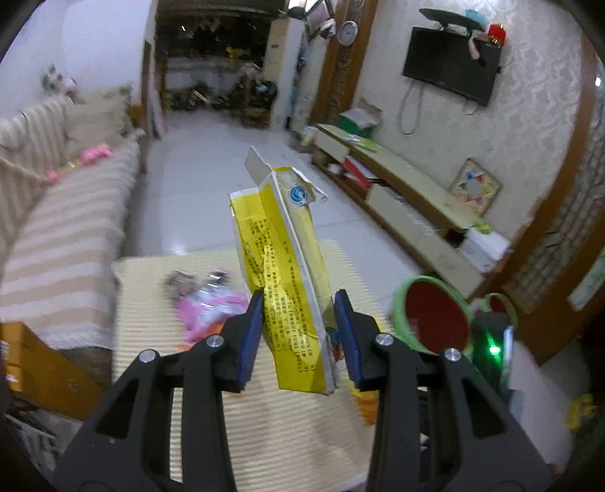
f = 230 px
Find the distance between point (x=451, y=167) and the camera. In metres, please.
1.3 meters.
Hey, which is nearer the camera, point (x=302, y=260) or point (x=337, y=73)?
Point (x=302, y=260).
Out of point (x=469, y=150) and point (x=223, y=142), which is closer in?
Point (x=469, y=150).
